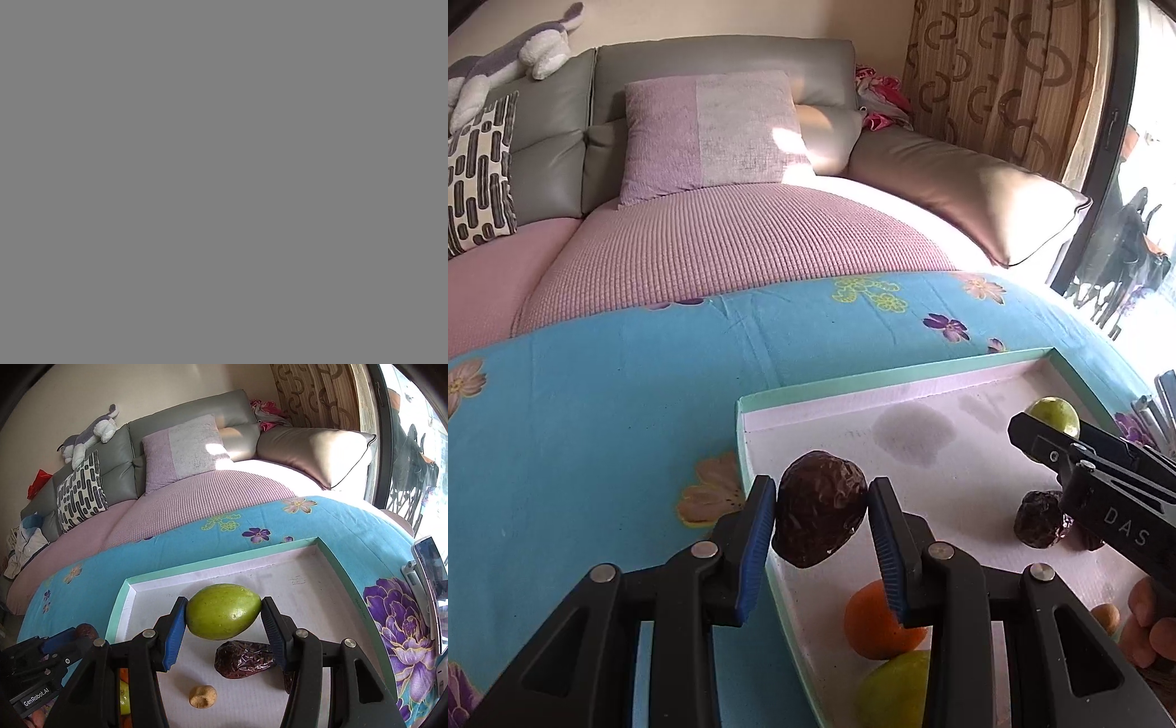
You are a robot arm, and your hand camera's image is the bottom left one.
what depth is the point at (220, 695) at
12.4 centimeters.
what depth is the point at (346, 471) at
36.5 centimeters.
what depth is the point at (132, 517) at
50.7 centimeters.
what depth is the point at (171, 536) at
35.2 centimeters.
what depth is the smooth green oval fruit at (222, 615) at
9.9 centimeters.
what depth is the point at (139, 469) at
80.3 centimeters.
